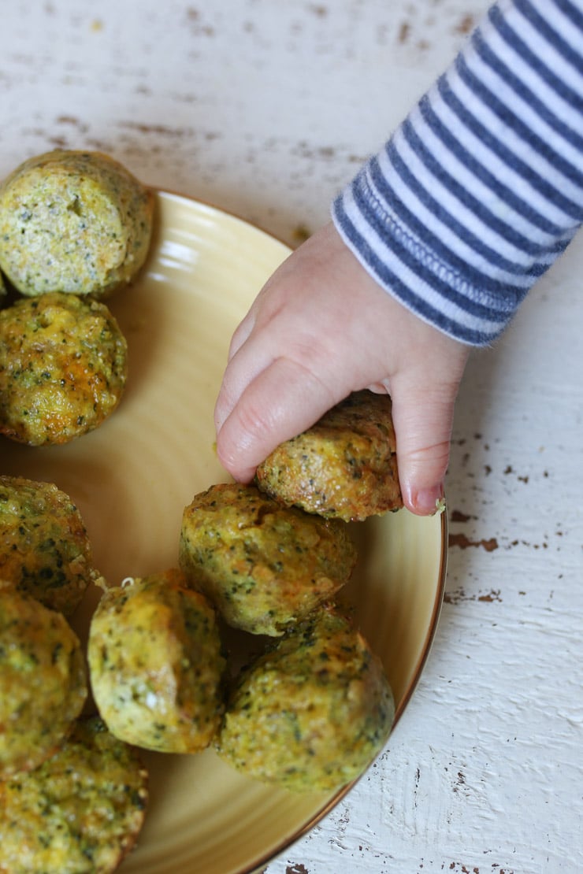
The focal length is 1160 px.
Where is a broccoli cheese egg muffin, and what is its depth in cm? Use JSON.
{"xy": [158, 664], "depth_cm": 28.6}
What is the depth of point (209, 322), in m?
0.40
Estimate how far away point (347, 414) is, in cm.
34.0
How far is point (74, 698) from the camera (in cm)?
29.2
